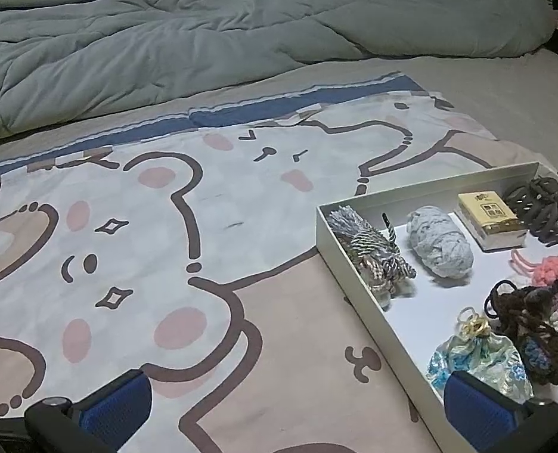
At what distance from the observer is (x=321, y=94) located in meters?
0.726

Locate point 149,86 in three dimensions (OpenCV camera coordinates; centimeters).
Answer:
(-22.4, -24.6, 72.8)

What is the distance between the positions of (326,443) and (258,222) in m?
0.249

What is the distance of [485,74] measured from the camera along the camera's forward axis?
2.906 ft

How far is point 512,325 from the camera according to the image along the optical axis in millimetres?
321

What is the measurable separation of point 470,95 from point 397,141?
0.990 feet

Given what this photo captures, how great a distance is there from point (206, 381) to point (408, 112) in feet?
1.704

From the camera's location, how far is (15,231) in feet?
1.488

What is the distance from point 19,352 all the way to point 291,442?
249 mm

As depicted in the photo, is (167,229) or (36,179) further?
(36,179)

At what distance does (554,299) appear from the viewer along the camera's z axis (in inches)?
11.59

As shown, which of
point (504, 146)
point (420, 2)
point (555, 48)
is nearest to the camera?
point (504, 146)

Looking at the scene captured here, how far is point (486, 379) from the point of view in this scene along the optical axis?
0.293 metres

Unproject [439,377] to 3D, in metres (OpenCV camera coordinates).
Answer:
(0.115, 0.108, 0.294)

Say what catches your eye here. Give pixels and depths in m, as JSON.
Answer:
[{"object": "cartoon bear blanket", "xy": [71, 264], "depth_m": 0.416}]

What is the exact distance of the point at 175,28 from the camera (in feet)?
2.483

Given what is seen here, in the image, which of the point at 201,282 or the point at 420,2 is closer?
the point at 201,282

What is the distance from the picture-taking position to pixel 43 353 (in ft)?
1.111
